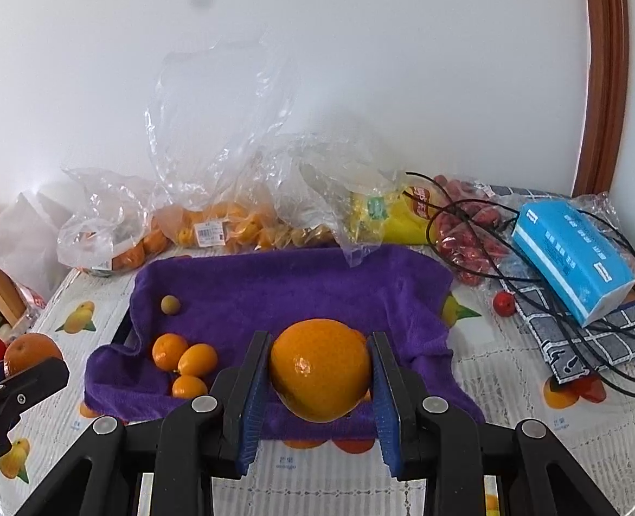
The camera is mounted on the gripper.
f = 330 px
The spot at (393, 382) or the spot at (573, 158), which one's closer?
the spot at (393, 382)
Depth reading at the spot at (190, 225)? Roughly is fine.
48 cm
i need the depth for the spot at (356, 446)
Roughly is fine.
24 cm
